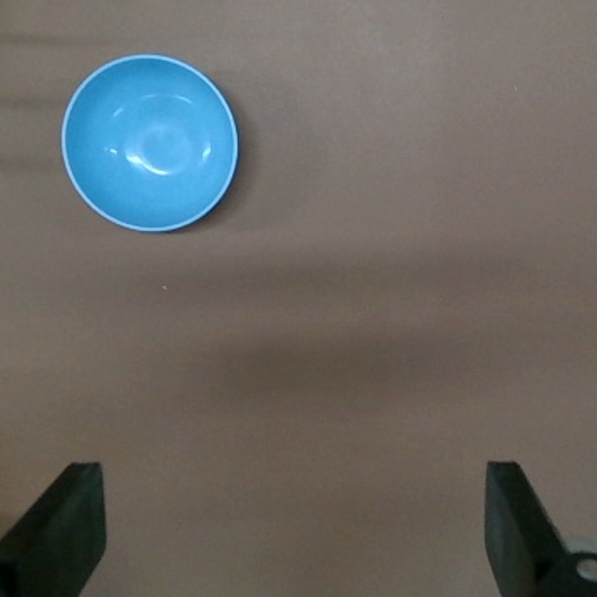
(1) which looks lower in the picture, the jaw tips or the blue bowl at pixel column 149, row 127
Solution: In the picture, the jaw tips appear lower than the blue bowl at pixel column 149, row 127.
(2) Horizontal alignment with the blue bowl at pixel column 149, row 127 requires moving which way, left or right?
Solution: To bring the tool in line with the blue bowl at pixel column 149, row 127, nudge it left.
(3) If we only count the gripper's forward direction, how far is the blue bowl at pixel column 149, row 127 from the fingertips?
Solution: In the gripper's forward direction, the gap from the tips to the blue bowl at pixel column 149, row 127 measures 38.2 centimeters.
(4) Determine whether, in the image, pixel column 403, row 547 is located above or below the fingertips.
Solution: In the image, pixel column 403, row 547 is below the fingertips.
